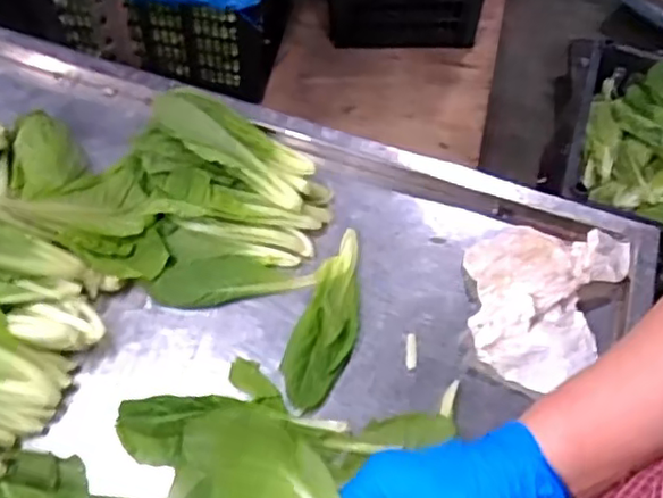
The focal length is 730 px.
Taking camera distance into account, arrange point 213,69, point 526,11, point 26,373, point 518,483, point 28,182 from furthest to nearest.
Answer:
point 526,11 → point 213,69 → point 28,182 → point 26,373 → point 518,483

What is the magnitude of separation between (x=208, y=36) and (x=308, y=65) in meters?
0.23

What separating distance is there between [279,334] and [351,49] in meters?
1.03

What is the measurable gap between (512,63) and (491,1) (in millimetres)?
138

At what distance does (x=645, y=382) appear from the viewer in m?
0.39

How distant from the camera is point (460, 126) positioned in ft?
4.73

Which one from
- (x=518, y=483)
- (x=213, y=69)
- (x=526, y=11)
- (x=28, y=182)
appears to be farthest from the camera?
(x=526, y=11)

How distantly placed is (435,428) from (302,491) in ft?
0.54

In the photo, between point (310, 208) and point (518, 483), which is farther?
point (310, 208)

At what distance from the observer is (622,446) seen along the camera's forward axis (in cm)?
38.2

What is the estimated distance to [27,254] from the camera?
54.2cm

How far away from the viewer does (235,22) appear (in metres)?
1.28

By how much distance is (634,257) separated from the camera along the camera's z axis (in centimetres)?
61.9

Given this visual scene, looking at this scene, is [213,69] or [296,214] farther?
[213,69]

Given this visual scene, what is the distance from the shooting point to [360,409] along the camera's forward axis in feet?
1.85

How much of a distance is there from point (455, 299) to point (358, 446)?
0.543 feet

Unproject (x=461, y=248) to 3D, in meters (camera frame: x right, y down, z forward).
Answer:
(0.113, 0.000, 0.635)

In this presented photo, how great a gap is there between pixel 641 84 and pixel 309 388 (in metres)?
0.76

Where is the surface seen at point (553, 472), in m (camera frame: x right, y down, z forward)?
(0.115, 0.116, 0.380)

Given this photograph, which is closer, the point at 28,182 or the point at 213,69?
the point at 28,182

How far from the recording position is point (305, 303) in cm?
60.4

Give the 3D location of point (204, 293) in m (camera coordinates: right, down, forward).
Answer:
(-0.103, 0.036, 0.594)

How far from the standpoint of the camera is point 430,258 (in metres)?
0.63
